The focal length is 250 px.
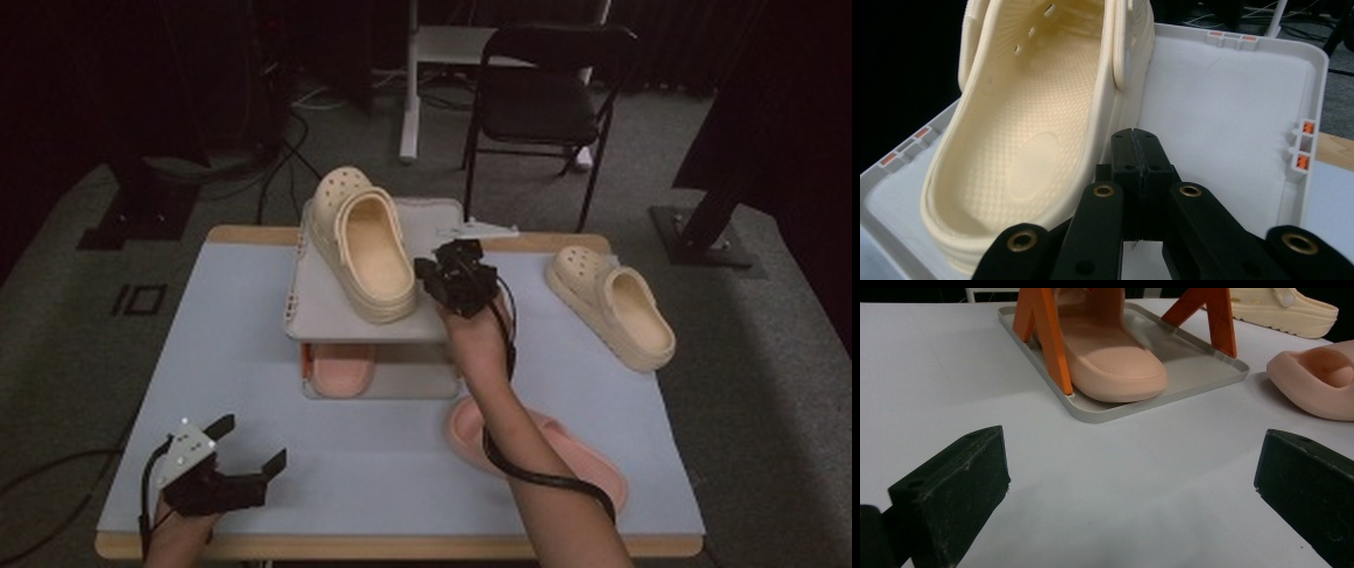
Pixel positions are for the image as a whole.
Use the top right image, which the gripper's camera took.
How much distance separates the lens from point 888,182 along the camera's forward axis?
0.600 ft

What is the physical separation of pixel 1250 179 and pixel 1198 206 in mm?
90

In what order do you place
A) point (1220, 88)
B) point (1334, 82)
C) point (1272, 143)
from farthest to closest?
point (1334, 82) > point (1220, 88) > point (1272, 143)

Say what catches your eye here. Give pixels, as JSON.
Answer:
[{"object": "cream clog", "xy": [1029, 144]}]

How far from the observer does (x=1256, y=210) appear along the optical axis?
0.408 feet

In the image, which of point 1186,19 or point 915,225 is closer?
point 915,225

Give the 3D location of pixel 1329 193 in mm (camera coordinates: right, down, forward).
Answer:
(252, 61, 285)

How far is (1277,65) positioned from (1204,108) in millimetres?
74

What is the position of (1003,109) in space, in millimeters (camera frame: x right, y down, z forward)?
(-75, -22, 184)

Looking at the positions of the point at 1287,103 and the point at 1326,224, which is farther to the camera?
the point at 1326,224

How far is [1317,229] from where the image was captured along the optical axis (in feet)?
0.864

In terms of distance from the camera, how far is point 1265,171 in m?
0.137

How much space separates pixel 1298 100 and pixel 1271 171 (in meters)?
0.065

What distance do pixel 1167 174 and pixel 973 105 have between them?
143 mm

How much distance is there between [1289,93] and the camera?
172mm

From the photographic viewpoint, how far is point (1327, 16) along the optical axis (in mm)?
1523

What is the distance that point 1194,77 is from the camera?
0.646 ft

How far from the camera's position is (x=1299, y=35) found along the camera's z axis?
1493mm
